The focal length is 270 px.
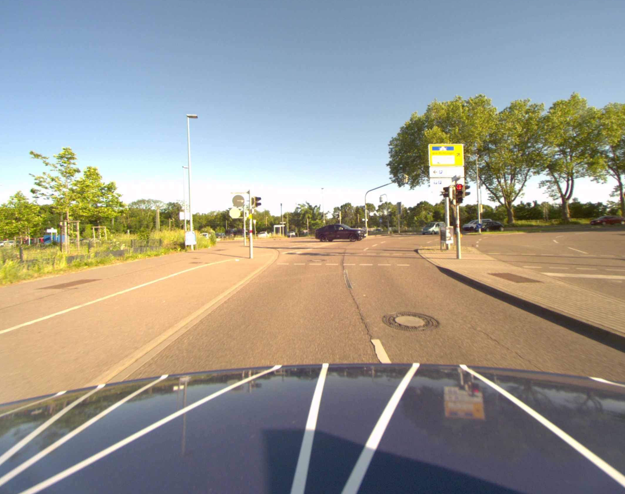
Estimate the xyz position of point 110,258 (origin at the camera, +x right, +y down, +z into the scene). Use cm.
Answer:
(-894, 45, 1249)

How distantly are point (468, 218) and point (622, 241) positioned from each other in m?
35.8

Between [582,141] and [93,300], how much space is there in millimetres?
64047

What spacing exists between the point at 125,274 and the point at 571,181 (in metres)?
65.2

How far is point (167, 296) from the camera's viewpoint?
6799 millimetres

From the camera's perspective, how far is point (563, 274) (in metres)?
7.80

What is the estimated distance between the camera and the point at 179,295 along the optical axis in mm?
6958

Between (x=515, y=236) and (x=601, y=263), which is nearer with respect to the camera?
(x=601, y=263)

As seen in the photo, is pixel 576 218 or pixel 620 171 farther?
pixel 576 218

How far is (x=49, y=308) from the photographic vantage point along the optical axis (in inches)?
230

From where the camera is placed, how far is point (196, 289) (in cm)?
753

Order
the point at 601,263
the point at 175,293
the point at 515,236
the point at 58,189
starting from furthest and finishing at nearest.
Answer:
the point at 515,236 > the point at 58,189 > the point at 601,263 > the point at 175,293

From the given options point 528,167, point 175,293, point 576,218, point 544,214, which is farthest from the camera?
point 544,214

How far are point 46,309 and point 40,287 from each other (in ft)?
8.62

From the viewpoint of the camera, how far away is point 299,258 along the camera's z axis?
559 inches

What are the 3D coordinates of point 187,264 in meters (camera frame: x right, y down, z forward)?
(-5.32, 0.69, 11.85)

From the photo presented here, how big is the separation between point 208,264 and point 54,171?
9121mm

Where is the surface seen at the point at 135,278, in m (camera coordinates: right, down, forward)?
(-5.51, 0.96, 8.78)

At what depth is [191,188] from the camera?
1742cm

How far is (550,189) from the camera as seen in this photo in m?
46.0

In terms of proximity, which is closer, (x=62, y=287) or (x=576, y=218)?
(x=62, y=287)

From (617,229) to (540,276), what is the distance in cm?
3255

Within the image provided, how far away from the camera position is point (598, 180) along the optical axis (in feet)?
140
